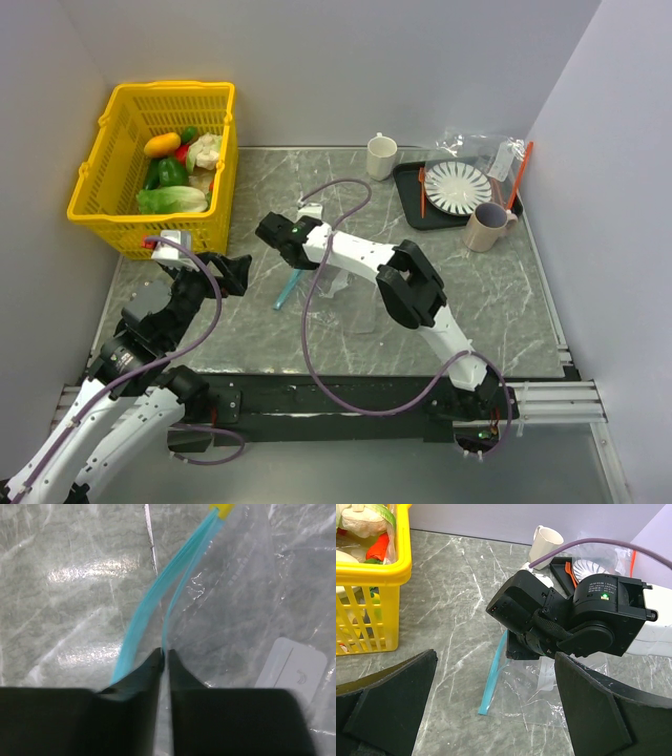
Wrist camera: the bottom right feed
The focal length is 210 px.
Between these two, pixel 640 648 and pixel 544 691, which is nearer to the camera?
pixel 640 648

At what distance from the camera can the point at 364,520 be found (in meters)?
0.426

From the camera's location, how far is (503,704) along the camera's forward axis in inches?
16.28

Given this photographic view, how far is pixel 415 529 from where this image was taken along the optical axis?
2.101 ft

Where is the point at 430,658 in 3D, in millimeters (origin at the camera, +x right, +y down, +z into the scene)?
(-49, 18, 137)

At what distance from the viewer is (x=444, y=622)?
474mm

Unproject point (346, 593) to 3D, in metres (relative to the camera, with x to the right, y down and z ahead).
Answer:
(-0.181, -0.043, 0.235)

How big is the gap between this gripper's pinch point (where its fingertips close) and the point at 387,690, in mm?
76

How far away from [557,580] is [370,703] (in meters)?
0.696

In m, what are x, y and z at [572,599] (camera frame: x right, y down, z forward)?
(0.091, -0.041, 0.268)

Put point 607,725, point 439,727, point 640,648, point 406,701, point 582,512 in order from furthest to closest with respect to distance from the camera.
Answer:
point 582,512 → point 439,727 → point 640,648 → point 406,701 → point 607,725

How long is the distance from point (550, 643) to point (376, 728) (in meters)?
0.206

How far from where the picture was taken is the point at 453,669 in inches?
16.53

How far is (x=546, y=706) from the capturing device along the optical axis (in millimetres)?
441

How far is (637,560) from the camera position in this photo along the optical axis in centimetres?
83.2

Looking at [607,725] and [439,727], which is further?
[439,727]

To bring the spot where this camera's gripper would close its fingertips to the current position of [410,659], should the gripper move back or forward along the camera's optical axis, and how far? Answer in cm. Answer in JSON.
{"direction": "back", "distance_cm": 2.9}

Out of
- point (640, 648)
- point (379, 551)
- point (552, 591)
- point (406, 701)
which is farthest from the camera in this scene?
point (379, 551)

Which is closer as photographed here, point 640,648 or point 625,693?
point 625,693

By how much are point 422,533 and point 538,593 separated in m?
0.536

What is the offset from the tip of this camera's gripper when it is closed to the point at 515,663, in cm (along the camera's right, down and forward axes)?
(3.3, 5.7, 32.4)

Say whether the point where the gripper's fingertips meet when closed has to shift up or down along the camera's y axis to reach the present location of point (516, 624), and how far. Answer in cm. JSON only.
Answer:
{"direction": "up", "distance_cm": 2.6}

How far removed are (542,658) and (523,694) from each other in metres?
0.108

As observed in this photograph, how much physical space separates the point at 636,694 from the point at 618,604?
5.74 inches

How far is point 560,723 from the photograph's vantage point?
431 mm

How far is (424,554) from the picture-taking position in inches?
22.49

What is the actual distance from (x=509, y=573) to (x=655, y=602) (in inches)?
19.11
